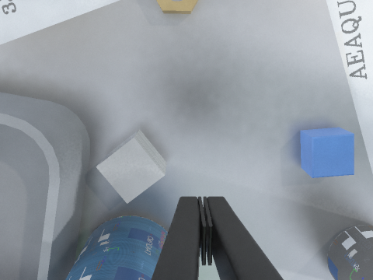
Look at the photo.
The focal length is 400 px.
1. Distance of the cube near (133, 166) from the lens in cm? Round it. Digits only.
26
2. Depth to the bin near (7, 185), please. Report lengths in cm. Round it. Digits only.
29
3. what is distance of point (144, 94) to the camera
Report lengths in cm. Round it. Digits only.
28
4. What distance separates point (345, 186) from the bin near (7, 185) in cm? Round it. Digits only.
25
5. How far are point (144, 94) and the cube near (133, 166) from each other in cm? Round it. Digits only.
6
